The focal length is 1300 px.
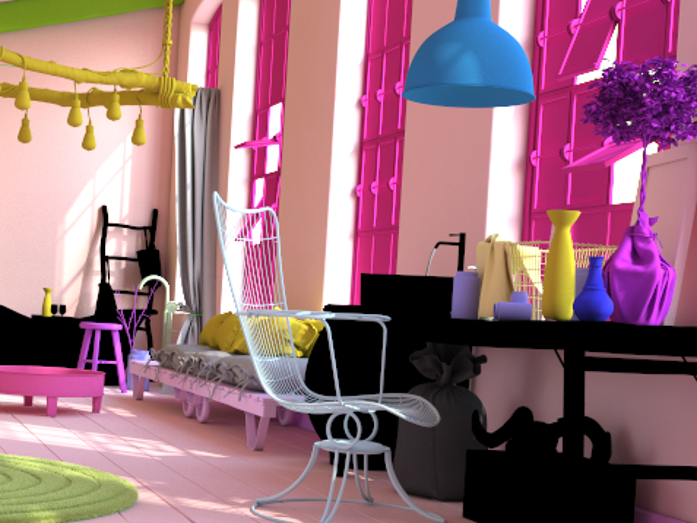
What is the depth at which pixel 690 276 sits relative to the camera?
4.95 meters

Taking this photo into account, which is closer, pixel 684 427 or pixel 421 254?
pixel 684 427

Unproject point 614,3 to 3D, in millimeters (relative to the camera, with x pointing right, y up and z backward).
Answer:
(1173, 1146, -6031)

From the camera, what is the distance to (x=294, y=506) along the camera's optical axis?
5.24 m

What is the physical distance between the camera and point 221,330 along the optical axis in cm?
922

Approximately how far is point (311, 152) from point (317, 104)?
332 millimetres

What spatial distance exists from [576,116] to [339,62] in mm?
2841

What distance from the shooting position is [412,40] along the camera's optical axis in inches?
297

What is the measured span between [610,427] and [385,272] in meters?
3.09

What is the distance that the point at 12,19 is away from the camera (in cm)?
1255

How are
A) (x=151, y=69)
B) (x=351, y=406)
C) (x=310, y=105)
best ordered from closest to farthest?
(x=351, y=406)
(x=310, y=105)
(x=151, y=69)

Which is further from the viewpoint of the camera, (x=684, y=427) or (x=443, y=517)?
(x=443, y=517)

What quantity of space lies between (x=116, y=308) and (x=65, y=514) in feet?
27.6

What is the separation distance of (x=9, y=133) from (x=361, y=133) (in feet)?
17.2

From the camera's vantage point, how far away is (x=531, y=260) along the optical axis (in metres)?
5.66

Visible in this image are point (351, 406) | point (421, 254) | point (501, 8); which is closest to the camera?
point (351, 406)

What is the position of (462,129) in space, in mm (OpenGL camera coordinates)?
(579, 679, -6852)

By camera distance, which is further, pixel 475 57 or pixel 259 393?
pixel 259 393

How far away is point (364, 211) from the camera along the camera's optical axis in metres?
8.67

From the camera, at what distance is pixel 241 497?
5380 millimetres

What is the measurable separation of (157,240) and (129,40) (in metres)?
2.05

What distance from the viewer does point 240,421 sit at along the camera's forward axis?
8.98 meters

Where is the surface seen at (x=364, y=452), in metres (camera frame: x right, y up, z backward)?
(0.06, -0.73, -4.98)
